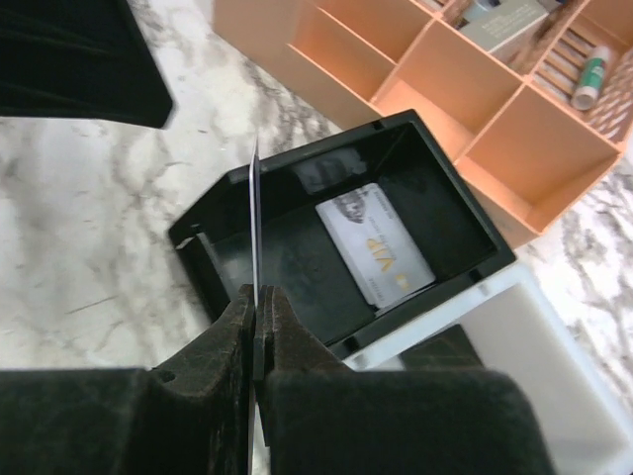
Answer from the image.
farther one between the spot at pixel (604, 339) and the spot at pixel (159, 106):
the spot at pixel (604, 339)
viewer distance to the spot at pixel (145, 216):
300 mm
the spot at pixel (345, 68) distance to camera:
361 mm
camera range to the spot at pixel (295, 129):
362 mm
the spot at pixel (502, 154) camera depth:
367 mm
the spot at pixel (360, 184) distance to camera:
345 mm
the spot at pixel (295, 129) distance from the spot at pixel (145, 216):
143 mm
